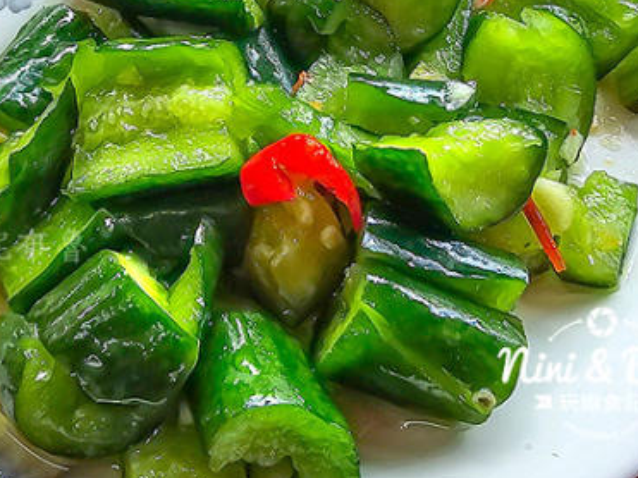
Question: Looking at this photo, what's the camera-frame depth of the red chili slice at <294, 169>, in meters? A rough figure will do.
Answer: 0.30

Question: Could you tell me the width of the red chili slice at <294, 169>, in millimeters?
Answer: 12

